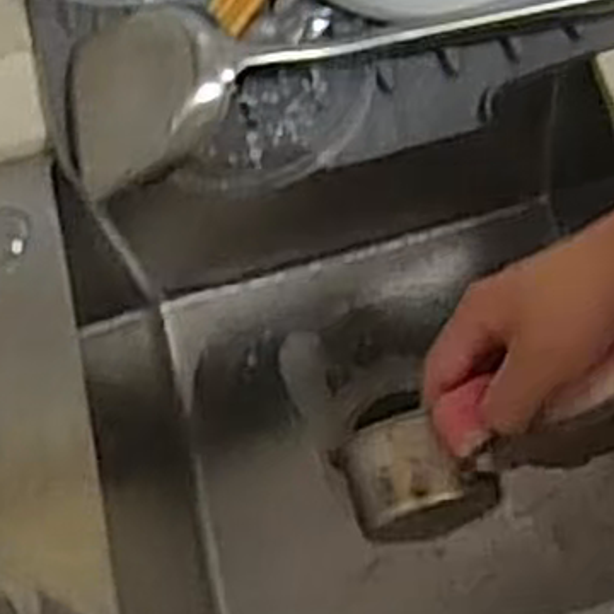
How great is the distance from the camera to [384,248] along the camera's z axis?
0.855m

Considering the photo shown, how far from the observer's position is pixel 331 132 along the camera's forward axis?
66.8 cm

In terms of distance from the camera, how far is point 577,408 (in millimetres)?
505

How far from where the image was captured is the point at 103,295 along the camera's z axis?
2.811 feet

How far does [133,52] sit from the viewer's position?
2.194ft

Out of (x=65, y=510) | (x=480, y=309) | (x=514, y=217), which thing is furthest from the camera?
(x=514, y=217)

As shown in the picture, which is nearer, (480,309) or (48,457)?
(480,309)

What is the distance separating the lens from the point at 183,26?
66.3 centimetres

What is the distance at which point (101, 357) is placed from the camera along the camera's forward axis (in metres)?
0.866

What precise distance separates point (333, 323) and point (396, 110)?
0.206 m

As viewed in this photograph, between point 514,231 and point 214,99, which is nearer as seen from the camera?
point 214,99

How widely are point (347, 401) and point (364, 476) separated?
10.78 inches

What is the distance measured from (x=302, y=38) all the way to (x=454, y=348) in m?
0.235

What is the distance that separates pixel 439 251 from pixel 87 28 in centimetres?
28.0

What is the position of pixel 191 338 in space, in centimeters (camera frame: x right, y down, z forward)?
(-7.6, 2.0, 86.5)

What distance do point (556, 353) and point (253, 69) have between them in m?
0.244

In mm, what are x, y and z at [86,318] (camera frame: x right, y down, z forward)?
(-144, 6, 858)

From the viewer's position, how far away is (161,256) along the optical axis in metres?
0.851

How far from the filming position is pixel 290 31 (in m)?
0.681

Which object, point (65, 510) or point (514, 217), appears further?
point (514, 217)

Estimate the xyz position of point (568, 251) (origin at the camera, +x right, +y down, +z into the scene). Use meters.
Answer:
(0.106, -0.022, 0.506)

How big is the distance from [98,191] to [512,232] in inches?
11.89

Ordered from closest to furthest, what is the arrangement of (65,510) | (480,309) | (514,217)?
(480,309), (65,510), (514,217)
